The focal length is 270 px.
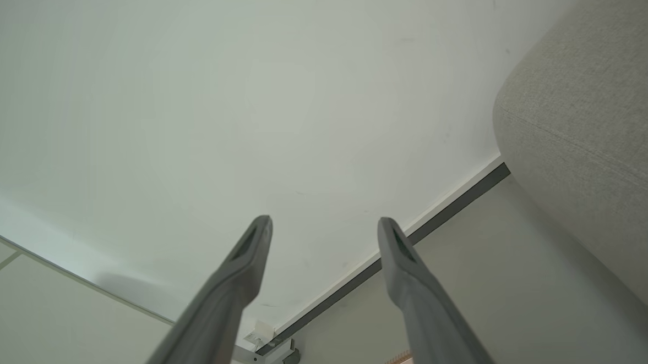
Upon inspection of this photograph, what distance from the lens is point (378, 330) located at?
0.71 meters

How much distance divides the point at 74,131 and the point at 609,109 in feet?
3.22

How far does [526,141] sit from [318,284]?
2.483ft

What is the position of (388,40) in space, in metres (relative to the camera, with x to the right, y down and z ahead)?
(0.130, -0.283, 0.561)

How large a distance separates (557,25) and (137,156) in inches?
34.11

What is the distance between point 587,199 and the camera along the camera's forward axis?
0.779 feet

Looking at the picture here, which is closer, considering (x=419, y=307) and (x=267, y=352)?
(x=419, y=307)

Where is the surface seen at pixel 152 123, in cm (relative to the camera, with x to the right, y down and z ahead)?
(-41.4, -13.9, 66.1)

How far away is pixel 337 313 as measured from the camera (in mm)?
900

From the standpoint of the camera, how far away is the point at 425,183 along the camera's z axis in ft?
2.32

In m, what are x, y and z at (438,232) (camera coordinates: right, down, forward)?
(0.332, 0.147, 0.764)

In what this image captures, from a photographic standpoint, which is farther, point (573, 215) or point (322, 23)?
point (322, 23)

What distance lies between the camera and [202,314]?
6.4 cm

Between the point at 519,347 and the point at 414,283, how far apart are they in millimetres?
550

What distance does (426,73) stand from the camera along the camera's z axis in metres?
0.58

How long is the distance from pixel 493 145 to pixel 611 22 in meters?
0.43

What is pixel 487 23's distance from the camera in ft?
1.76

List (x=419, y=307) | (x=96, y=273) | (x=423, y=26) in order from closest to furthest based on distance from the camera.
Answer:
(x=419, y=307) < (x=423, y=26) < (x=96, y=273)

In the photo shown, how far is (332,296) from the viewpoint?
91.8 cm

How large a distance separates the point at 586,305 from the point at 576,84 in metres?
0.37

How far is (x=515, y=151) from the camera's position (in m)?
0.35

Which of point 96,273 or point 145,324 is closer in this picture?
point 145,324

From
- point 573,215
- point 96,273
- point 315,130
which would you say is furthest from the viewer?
point 96,273
